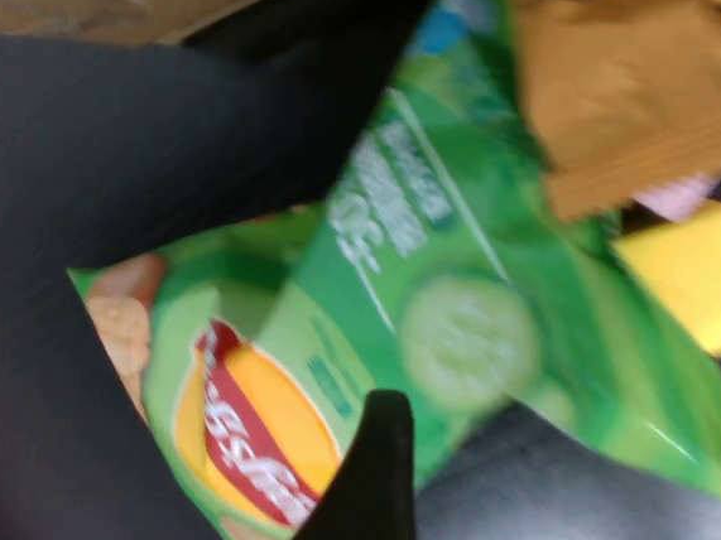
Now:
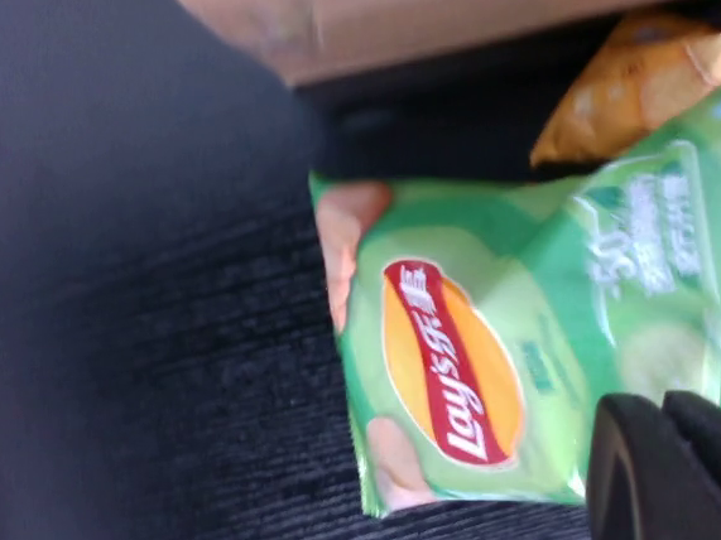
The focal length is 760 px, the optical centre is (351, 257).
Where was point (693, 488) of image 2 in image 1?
on the gripper
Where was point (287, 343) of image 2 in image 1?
hidden
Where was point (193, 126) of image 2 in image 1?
[84, 104]
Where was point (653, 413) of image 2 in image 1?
on the gripper
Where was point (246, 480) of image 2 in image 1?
hidden
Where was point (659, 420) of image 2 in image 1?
on the gripper
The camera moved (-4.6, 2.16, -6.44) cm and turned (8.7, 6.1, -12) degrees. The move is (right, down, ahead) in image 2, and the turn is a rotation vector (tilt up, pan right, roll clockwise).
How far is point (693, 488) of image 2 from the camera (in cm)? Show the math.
In image 1: it moves with the camera, so can't triangulate
Depth ~ 8.2 cm
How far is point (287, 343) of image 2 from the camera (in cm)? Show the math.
In image 1: hidden, so can't triangulate
Depth ~ 32.5 cm
